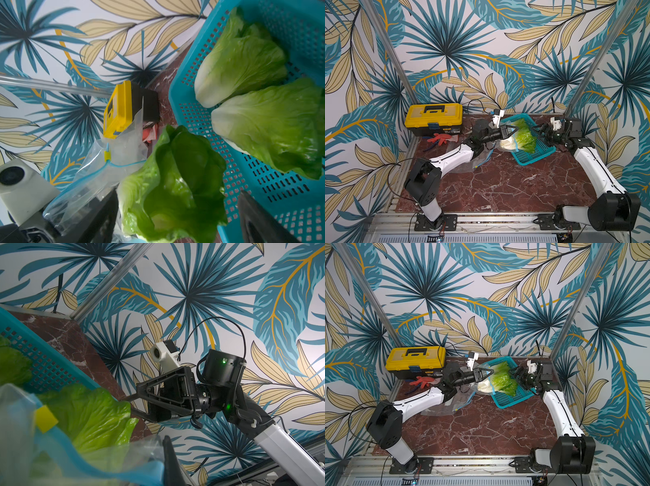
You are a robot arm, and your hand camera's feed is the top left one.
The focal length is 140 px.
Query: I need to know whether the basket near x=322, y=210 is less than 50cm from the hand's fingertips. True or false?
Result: True.
